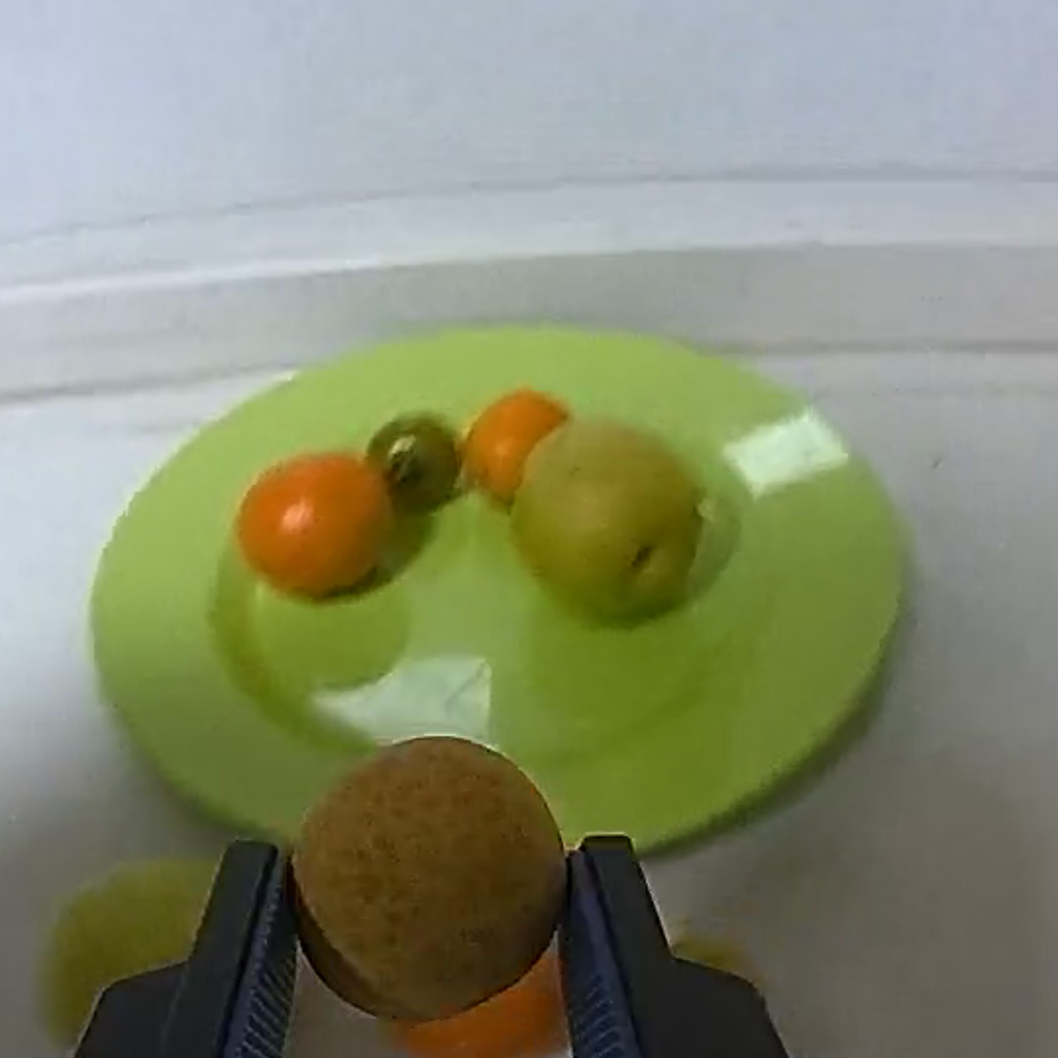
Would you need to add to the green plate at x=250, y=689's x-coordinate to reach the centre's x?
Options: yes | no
yes
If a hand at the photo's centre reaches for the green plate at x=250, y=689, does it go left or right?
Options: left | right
left
